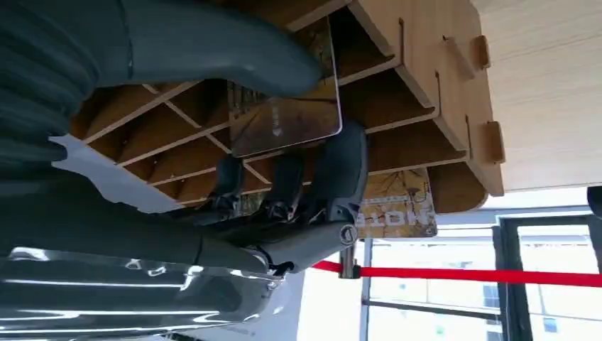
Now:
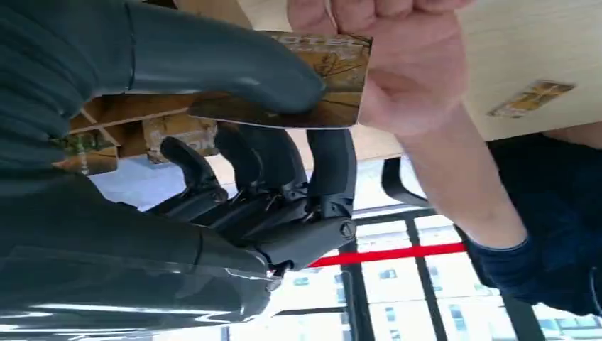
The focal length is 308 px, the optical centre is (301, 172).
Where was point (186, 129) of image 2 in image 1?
[383, 193]
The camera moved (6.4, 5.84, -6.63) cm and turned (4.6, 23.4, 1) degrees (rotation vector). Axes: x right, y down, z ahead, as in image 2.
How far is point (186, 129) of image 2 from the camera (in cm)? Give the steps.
In image 1: (383, 193)
Lens distortion: small
With the camera's turn undone = (383, 193) rotated by (-4.6, -23.4, -1) degrees = (256, 217)
Shift in y = 217 − 129 = 88 px
Pixels from centre = 217 − 172 = 45 px
Depth = (focal length × move down − pixels from centre × move ahead) ÷ shift = (308 × 5.84 − 45 × (-6.63)) ÷ 88 = (1798.72 − (-298.35)) ÷ 88 = 2097.07 ÷ 88 = 23.8 cm
